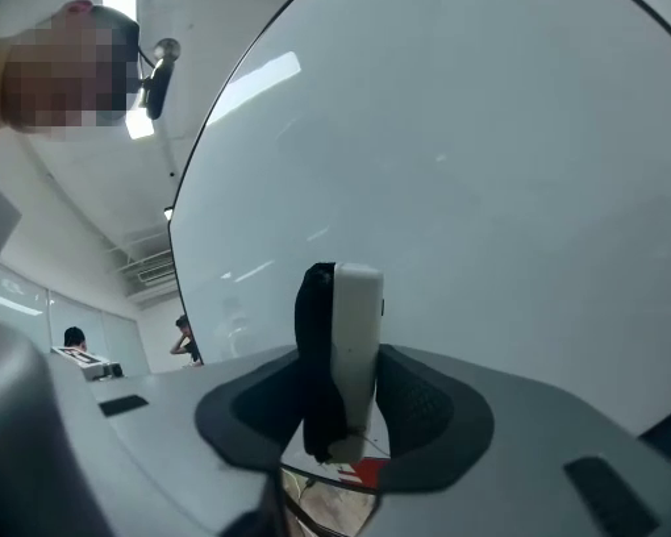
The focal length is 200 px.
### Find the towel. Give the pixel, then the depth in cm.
not in the image

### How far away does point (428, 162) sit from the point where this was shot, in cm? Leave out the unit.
14.5

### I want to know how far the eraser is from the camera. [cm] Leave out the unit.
8.9

